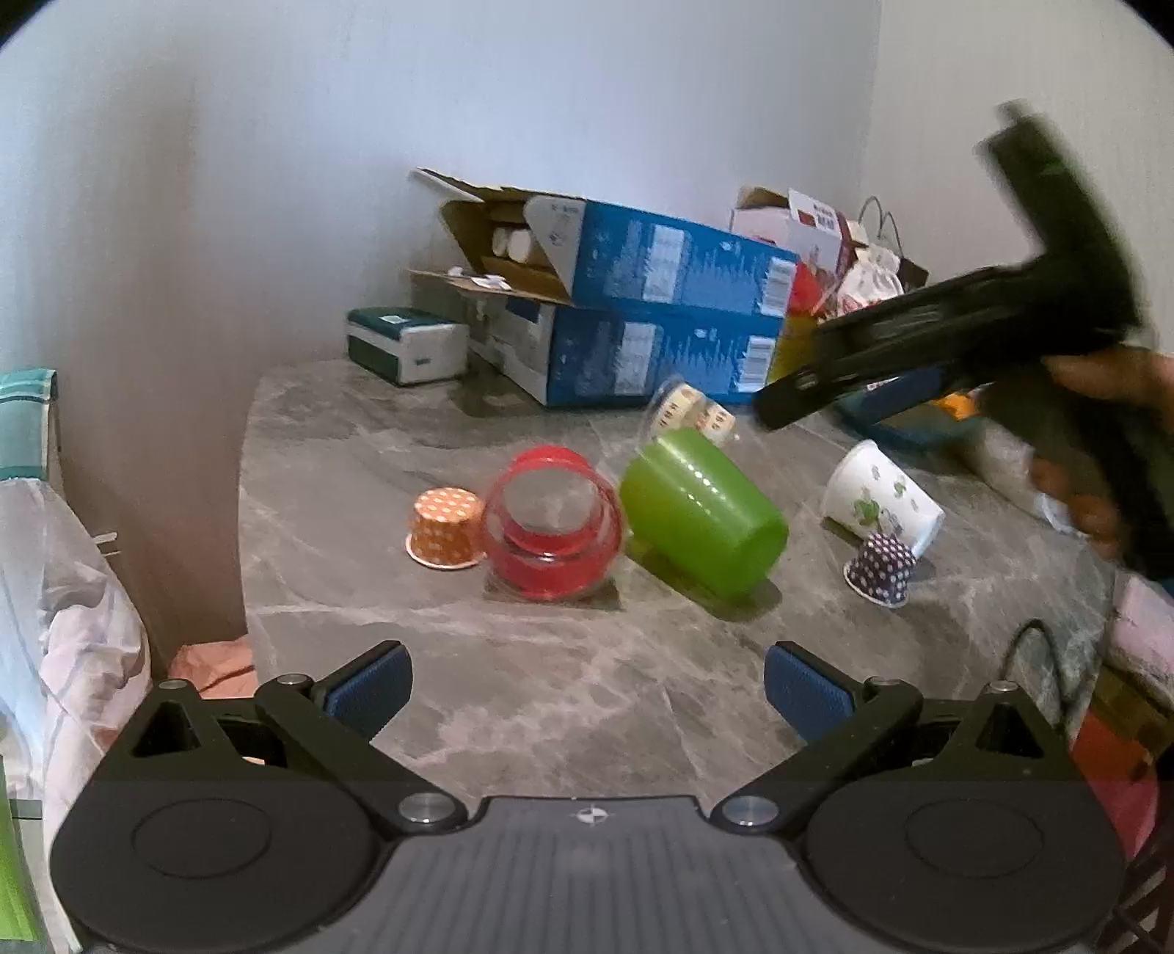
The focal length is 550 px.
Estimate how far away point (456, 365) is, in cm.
55.2
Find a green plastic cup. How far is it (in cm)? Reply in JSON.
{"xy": [690, 505], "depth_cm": 27.9}
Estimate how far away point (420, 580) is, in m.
0.271
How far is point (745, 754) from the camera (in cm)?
20.2
